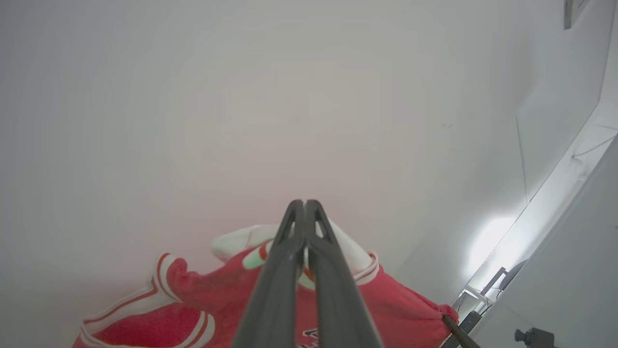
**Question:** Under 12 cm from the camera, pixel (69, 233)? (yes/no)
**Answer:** No

